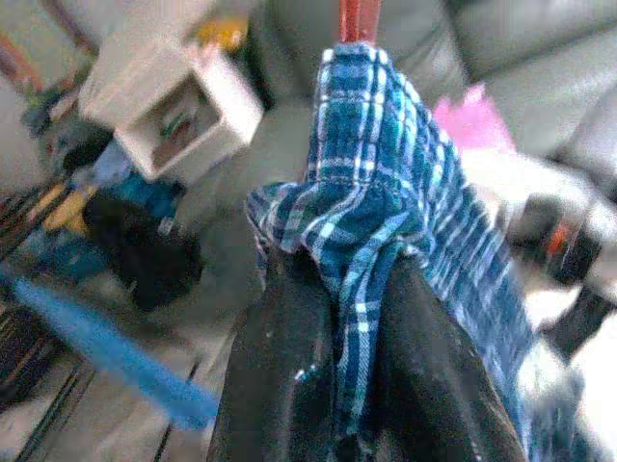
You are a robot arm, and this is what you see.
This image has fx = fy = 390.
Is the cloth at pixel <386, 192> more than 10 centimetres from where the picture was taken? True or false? False.
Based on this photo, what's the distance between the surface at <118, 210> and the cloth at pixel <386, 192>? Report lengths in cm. 94.4 centimetres.
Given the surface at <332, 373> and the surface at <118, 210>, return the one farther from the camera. The surface at <118, 210>.
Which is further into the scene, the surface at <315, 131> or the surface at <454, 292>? The surface at <454, 292>.
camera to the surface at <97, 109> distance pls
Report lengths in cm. 117.2 centimetres.
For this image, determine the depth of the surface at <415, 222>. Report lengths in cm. 7.9 centimetres.
